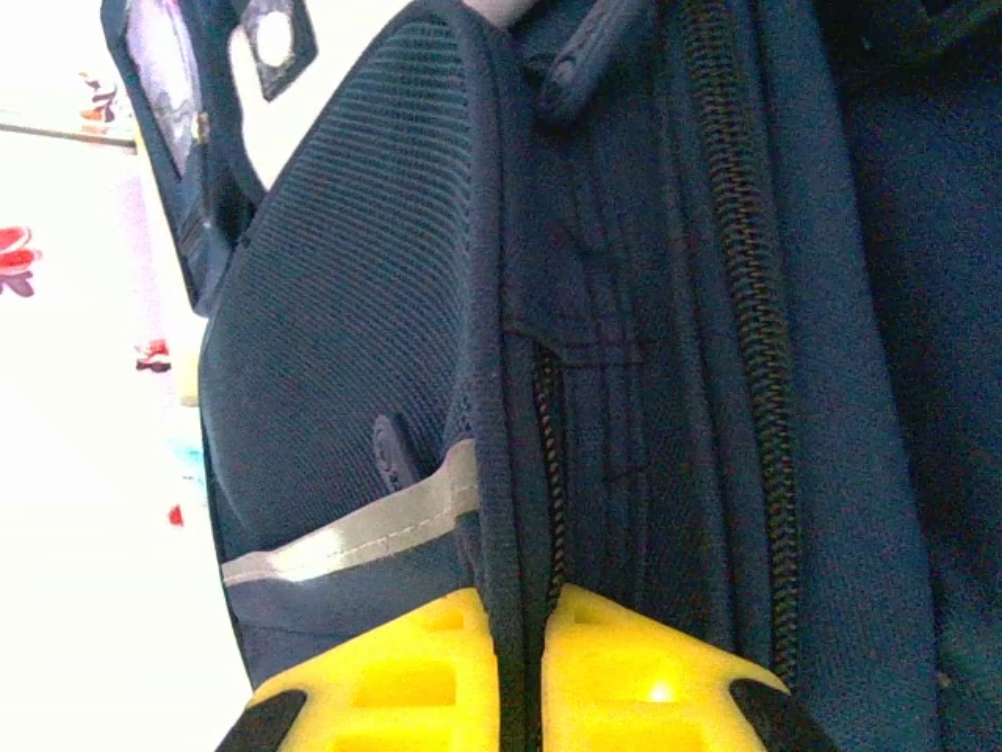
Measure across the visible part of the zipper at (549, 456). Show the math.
Physical size ≈ 3.5 cm
Edge pixels: (545, 349), (556, 603)
Size in pixels = √((556 - 545)² + (603 - 349)²) = 254 px
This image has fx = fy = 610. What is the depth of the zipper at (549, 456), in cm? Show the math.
Distance = focal length · physical size / size in pixels = 610 · 3.5 / 254 = 8.4 cm
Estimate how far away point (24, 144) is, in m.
0.608
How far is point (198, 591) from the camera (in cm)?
66.4
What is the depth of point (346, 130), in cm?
12.0
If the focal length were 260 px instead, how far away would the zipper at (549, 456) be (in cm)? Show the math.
Distance = focal length · physical size / size in pixels = 260 · 3.5 / 254 = 3.6 cm
